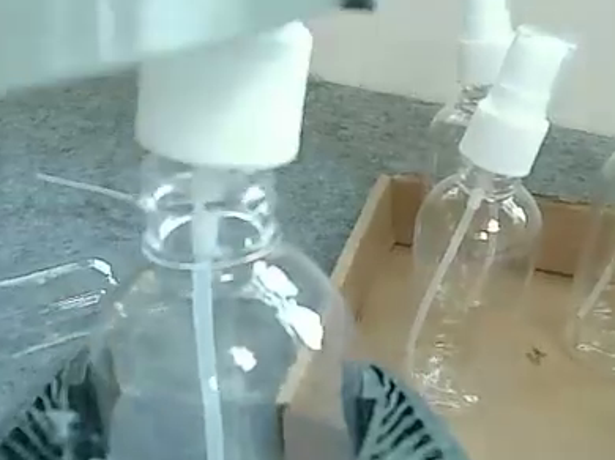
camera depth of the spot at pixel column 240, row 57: 8.7cm
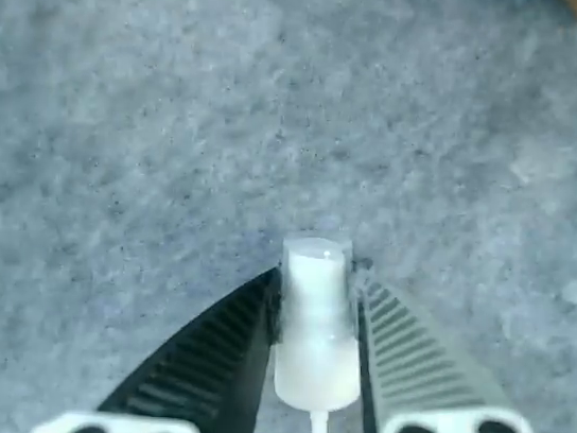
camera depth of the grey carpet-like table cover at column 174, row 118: 11.6cm
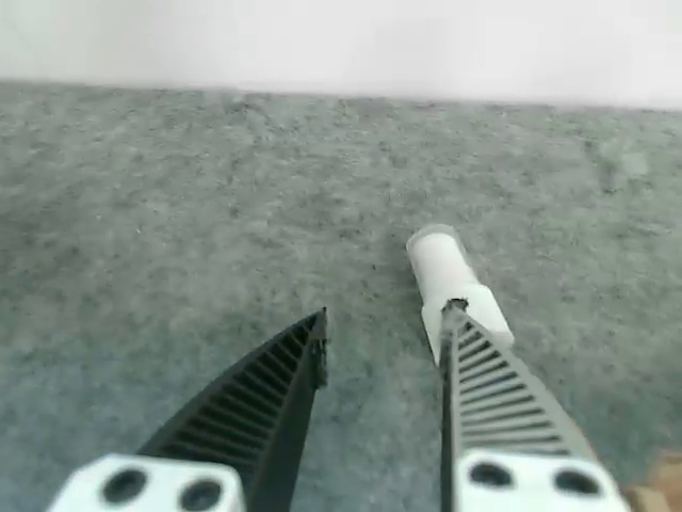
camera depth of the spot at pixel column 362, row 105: 20.3cm
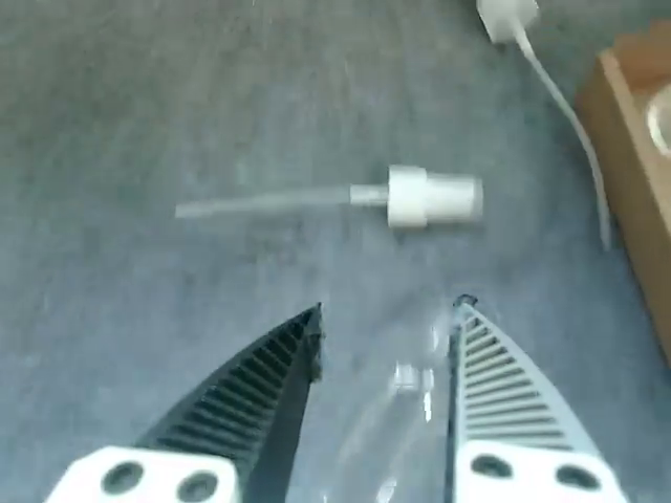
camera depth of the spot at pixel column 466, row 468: 7.4cm
